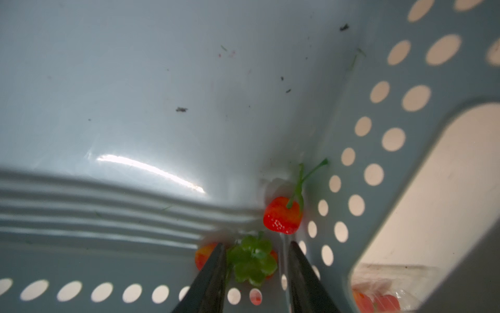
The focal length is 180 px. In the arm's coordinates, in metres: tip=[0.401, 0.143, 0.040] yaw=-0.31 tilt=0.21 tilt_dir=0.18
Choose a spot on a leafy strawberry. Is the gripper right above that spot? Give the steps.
Leafy strawberry: at (282, 220)
Where the gripper would land: (244, 220)
Error right in the picture ≈ 0.019 m
Error up in the picture ≈ 0.013 m
Picture right, in the arm's axes = (cos(yaw), sin(yaw)) = (cos(-0.31), sin(-0.31)) = (0.952, -0.305)
Picture up, in the arm's axes = (-sin(yaw), cos(yaw)) = (0.305, 0.952)
Move = error right × picture right + error up × picture up = 0.019 × (0.952, -0.305) + 0.013 × (0.305, 0.952) = (0.022, 0.007) m
Target = tip + move = (0.401, 0.143) + (0.022, 0.007) = (0.423, 0.150) m
Length of the move = √(0.022² + 0.007²) = 0.023 m
Lined up (within 0.02 m)? 0.023 ≥ 0.02, so no
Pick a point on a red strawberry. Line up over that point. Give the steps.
Red strawberry: at (204, 252)
Where the gripper would land: (244, 220)
Error right in the picture ≈ -0.029 m
Error up in the picture ≈ -0.018 m
Picture right, in the arm's axes = (cos(yaw), sin(yaw)) = (cos(-0.31), sin(-0.31)) = (0.952, -0.305)
Picture up, in the arm's axes = (-sin(yaw), cos(yaw)) = (0.305, 0.952)
Move = error right × picture right + error up × picture up = -0.029 × (0.952, -0.305) + (-0.018) × (0.305, 0.952) = (-0.033, -0.008) m
Target = tip + move = (0.401, 0.143) + (-0.033, -0.008) = (0.368, 0.135) m
Length of the move = √((-0.033)² + (-0.008)²) = 0.034 m
Lined up before the move (within 0.02 m)? 0.034 ≥ 0.02, so no
